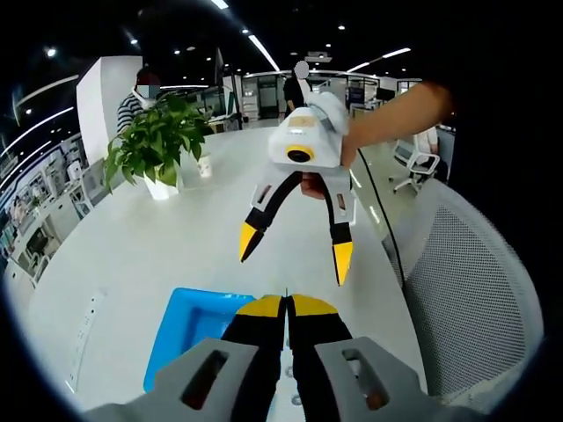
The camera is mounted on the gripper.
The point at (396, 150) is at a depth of 1827 millimetres.
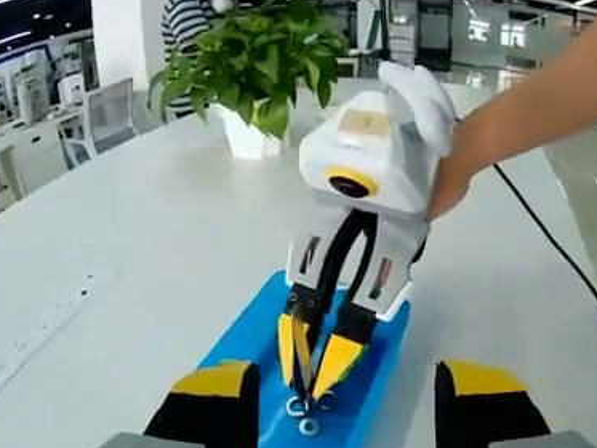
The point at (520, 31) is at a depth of 4075 millimetres.
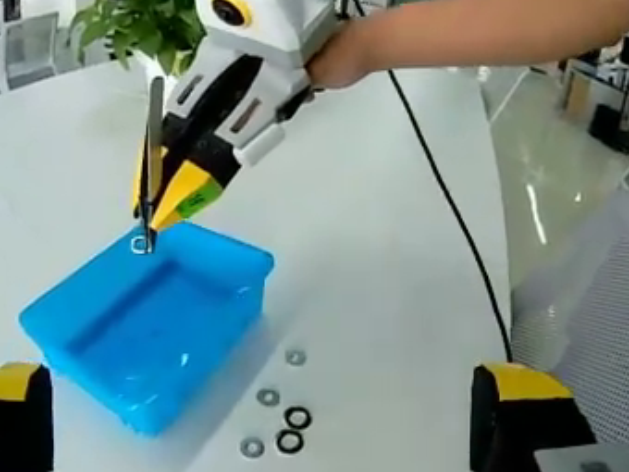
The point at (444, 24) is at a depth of 245 millimetres.
